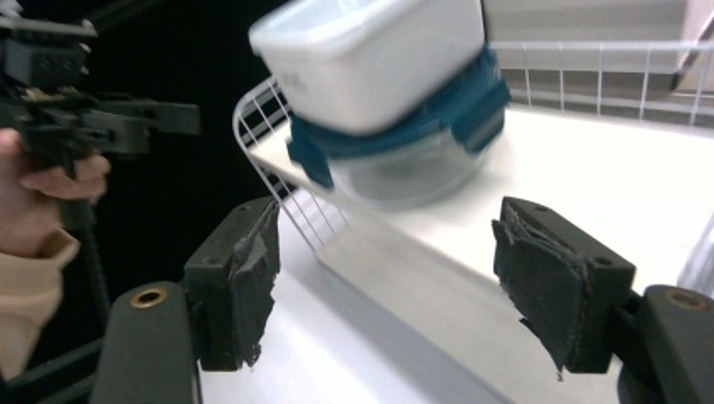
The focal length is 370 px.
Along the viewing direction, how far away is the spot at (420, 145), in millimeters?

205 mm

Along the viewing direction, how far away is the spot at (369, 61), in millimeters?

190 mm

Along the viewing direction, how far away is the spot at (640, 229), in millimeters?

195 mm

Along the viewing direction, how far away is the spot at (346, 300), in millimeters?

475 mm

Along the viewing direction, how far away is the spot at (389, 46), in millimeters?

193 mm

